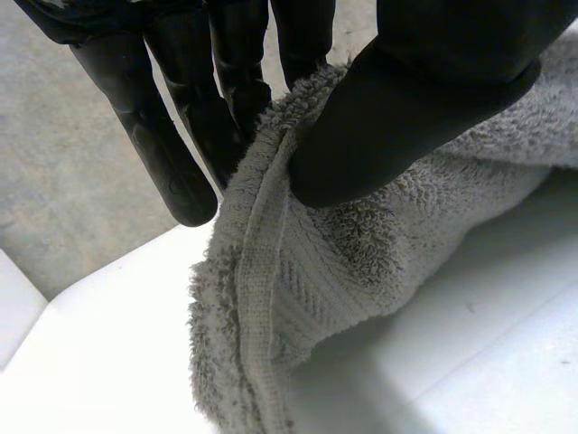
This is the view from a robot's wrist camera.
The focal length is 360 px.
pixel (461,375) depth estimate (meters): 0.162
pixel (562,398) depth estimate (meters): 0.138
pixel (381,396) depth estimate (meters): 0.169
